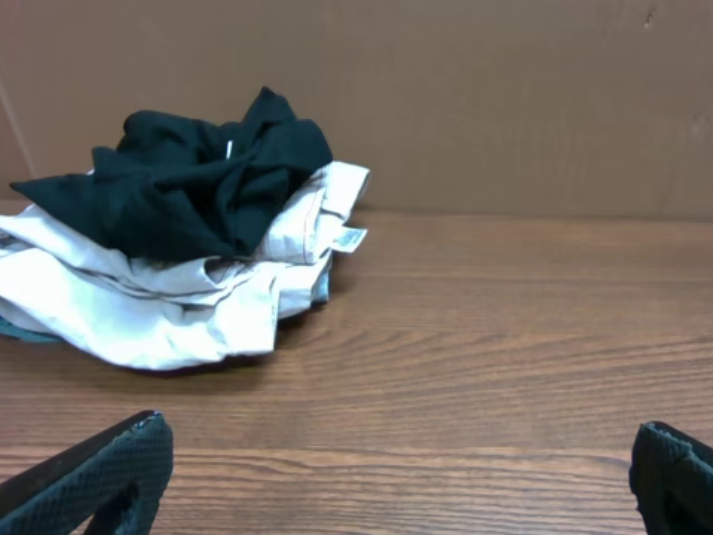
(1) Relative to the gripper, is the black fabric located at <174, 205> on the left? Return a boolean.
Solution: True
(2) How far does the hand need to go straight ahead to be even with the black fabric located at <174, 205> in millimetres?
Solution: 222
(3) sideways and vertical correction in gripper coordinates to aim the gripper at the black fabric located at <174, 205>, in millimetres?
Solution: 148 to the left, then 27 down
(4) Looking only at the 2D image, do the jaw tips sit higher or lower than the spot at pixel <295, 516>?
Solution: Higher
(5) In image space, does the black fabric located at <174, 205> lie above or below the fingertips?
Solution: Above
